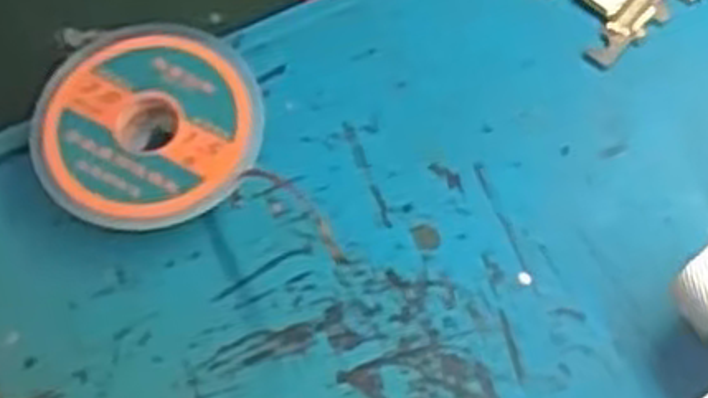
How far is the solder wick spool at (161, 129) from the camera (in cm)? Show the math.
Edges: (29, 129), (264, 129)
Actual size ≈ 4.9 cm
Apparent size = 264 − 29 = 235 px
Focal length ≈ 1180 px
Depth = focal length × actual size / apparent size = 1180 × 4.9 / 235 = 24.6 cm
